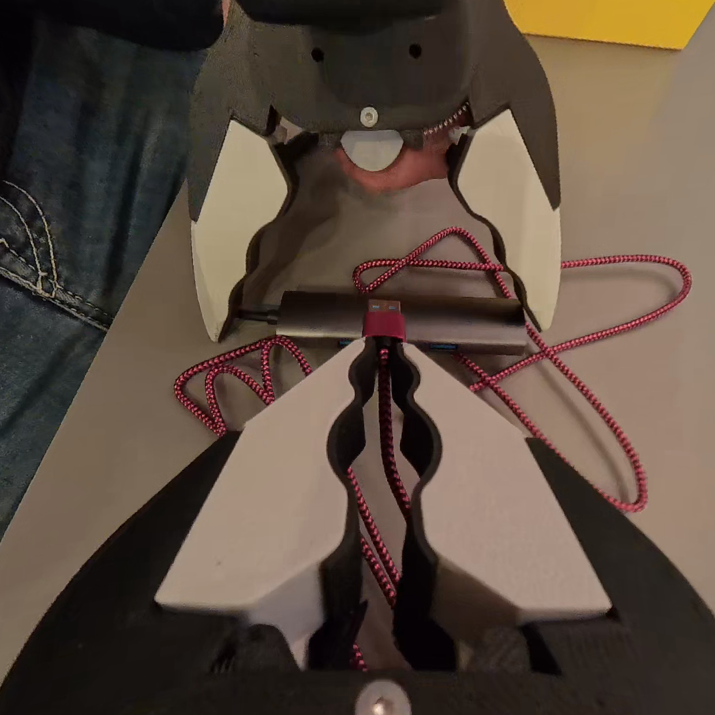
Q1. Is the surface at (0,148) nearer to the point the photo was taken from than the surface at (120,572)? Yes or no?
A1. no

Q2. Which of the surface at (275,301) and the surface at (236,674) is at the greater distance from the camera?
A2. the surface at (275,301)

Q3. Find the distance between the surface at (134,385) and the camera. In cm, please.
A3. approximately 21.4 centimetres

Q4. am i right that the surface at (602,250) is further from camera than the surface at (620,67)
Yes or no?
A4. no

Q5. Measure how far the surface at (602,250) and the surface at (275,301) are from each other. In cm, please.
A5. approximately 18.0 centimetres

